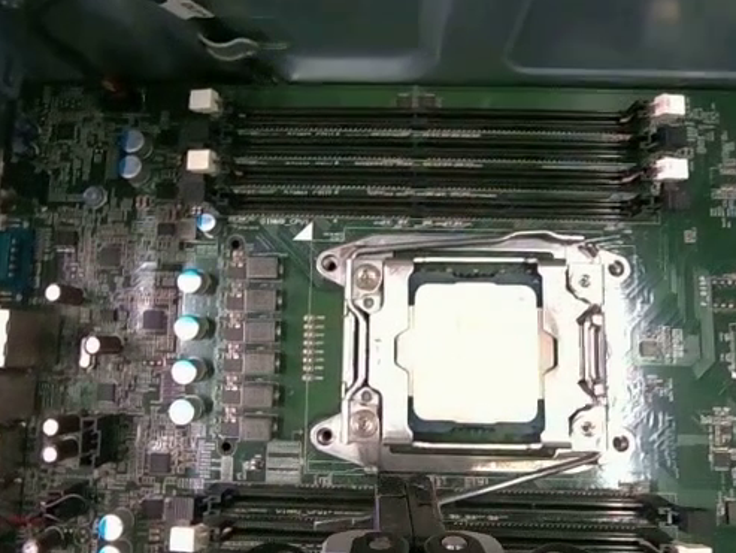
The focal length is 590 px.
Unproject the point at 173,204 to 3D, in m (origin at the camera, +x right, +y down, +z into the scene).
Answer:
(-0.066, -0.025, 0.201)

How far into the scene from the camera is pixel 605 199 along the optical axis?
194 millimetres

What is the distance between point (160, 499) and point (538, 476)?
12.1 cm

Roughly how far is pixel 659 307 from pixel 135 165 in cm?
17.8

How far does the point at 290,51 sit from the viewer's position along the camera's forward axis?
192 mm

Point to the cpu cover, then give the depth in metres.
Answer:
[360, 351], 0.188 metres

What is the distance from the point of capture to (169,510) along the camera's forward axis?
0.174 metres

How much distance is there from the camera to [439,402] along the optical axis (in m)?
0.183

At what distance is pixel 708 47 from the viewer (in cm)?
17.6

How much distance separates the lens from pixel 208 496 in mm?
176

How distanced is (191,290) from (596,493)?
0.143 metres

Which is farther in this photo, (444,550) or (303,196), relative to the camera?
(303,196)

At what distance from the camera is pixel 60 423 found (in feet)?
0.599

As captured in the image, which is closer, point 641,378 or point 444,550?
point 444,550

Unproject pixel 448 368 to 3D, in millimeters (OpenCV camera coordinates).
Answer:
(25, 29, 184)

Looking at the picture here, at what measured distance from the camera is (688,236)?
0.638 ft

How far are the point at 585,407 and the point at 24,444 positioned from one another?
0.592 feet
